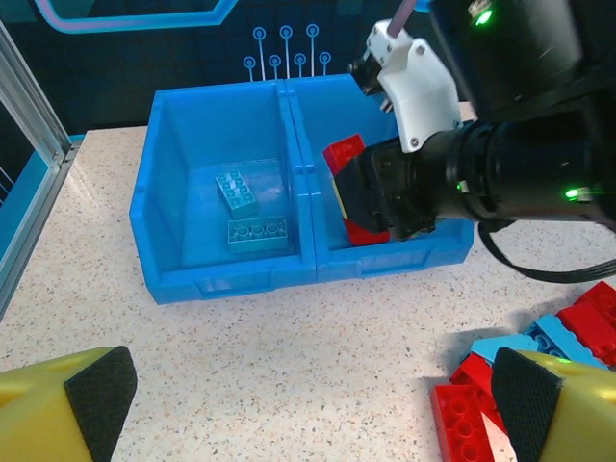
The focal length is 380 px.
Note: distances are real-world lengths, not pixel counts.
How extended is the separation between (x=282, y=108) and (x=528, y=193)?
294 mm

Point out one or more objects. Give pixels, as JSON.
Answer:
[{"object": "red brick", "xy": [345, 154]}]

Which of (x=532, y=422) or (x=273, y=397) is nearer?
(x=532, y=422)

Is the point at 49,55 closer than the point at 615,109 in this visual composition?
No

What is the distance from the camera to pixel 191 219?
1.479ft

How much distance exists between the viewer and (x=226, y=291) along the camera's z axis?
1.166ft

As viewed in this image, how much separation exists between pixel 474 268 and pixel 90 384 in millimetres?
399

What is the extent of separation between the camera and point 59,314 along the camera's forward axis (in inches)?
14.75

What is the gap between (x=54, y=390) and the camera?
67 mm

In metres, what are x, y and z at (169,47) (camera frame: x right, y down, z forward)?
(-0.193, -0.256, 0.519)

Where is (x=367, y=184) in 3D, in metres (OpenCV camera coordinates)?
(0.042, -0.033, 0.267)

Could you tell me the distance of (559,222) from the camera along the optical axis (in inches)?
17.53

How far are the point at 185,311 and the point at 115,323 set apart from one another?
0.068 meters

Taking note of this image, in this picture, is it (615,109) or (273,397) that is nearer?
(615,109)

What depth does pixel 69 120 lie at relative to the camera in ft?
1.918

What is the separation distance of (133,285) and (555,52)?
0.399 m

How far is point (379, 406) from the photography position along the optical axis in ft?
1.030

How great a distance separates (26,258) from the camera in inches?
16.99
